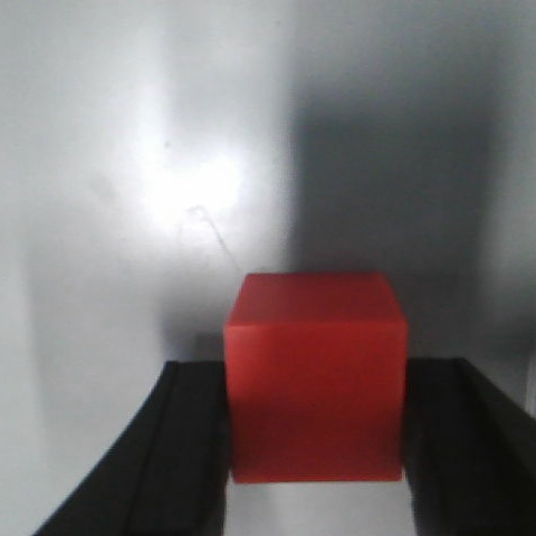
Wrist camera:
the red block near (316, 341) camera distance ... 107 millimeters.
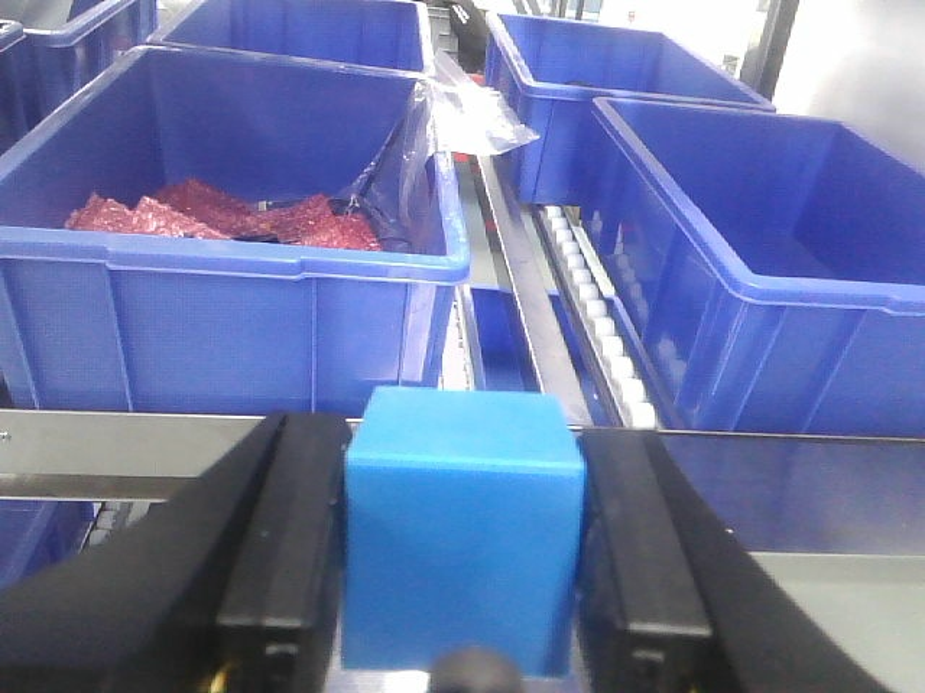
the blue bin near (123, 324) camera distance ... 495 millimeters.
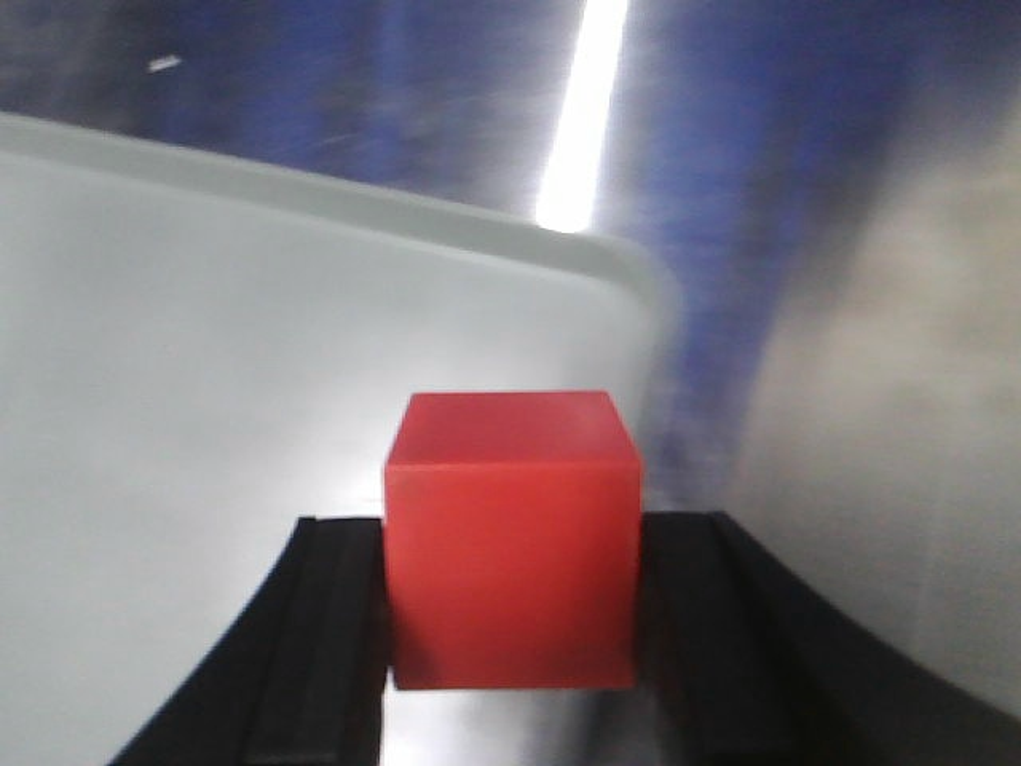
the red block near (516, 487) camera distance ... 104 millimeters.
